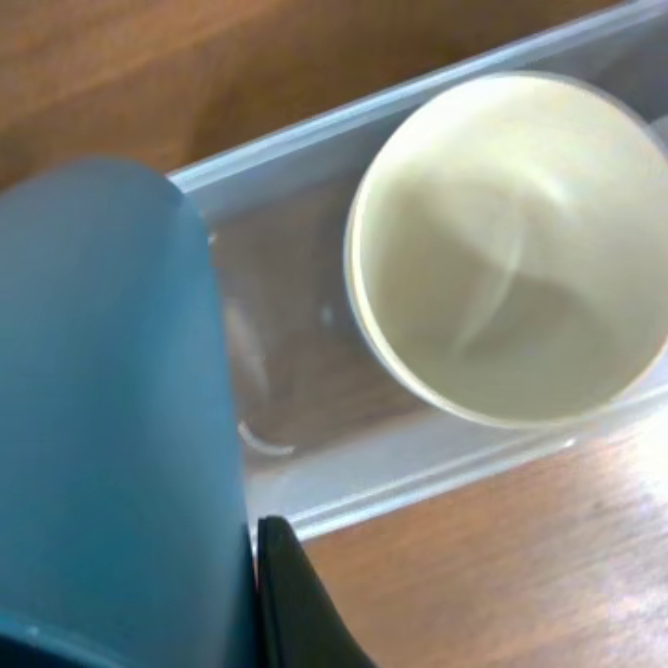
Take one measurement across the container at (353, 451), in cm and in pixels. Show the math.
Physical size ≈ 18.9 cm
Edge pixels: (432, 72), (566, 444)
Apparent size = √((566 - 432)² + (444 - 72)²) = 395 px
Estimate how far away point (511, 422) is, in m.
0.285
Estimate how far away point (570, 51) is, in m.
0.294
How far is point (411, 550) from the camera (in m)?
0.388
